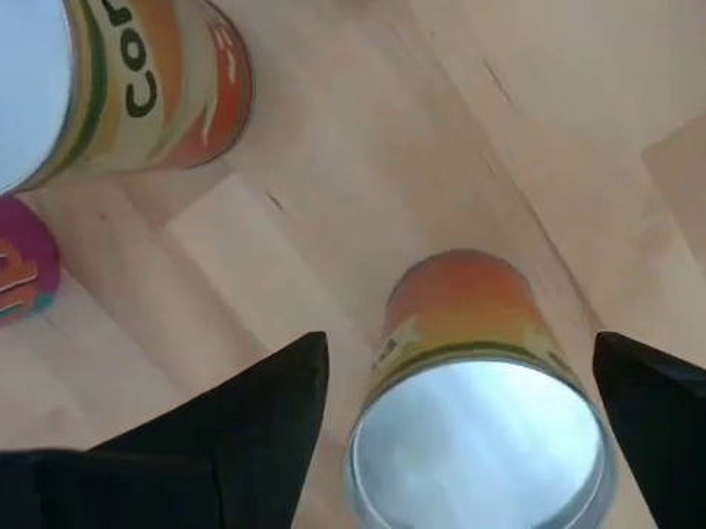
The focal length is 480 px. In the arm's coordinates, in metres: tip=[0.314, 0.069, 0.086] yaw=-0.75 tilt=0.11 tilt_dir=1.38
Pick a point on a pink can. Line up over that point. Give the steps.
Pink can: at (0, 272)
Spot straight below the gripper: (467, 328)
Offset right in the picture: about -0.178 m
Offset up in the picture: about -0.005 m (as if seen from straight overhead; perspective puts the point's pixel above the landing spot)
Picture right, in the arm's axes = (cos(yaw), sin(yaw)) = (cos(-0.75), sin(-0.75)) = (0.732, -0.682)
Picture up, in the arm's axes = (-sin(yaw), cos(yaw)) = (0.682, 0.732)
Move = offset right * picture right + offset up * picture up = -0.178 * (0.732, -0.682) + (-0.005) * (0.682, 0.732) = (-0.134, 0.118) m
Target = tip + move = (0.314, 0.069) + (-0.134, 0.118) = (0.180, 0.187) m
Length of the move = sqrt((-0.134)^2 + 0.118^2) = 0.179 m
Lined up before the move (within 0.02 m)? 0.179 >= 0.02, so no
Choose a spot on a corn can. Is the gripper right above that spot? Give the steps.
Corn can: at (87, 74)
Spot straight below the gripper: (467, 328)
Offset right in the picture: about -0.081 m
Offset up in the picture: about 0.059 m
Picture right, in the arm's axes = (cos(yaw), sin(yaw)) = (cos(-0.75), sin(-0.75)) = (0.732, -0.682)
Picture up, in the arm's axes = (-sin(yaw), cos(yaw)) = (0.682, 0.732)
Move = offset right * picture right + offset up * picture up = -0.081 * (0.732, -0.682) + 0.059 * (0.682, 0.732) = (-0.019, 0.098) m
Target = tip + move = (0.314, 0.069) + (-0.019, 0.098) = (0.295, 0.167) m
Length of the move = sqrt((-0.019)^2 + 0.098^2) = 0.100 m
Lined up (within 0.02 m)? 0.100 >= 0.02, so no
